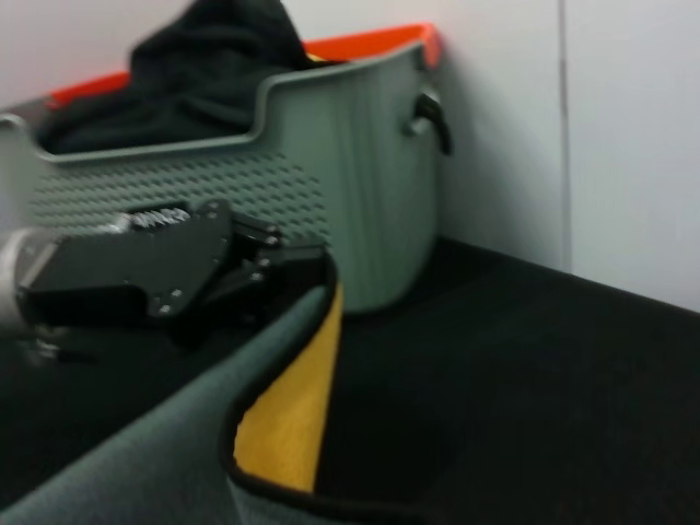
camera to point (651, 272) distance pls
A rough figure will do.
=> 0.49 m
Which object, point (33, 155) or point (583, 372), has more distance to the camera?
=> Point (33, 155)
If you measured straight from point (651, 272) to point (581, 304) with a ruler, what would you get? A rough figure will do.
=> 0.07 m
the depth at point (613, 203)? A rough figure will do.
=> 0.49 m
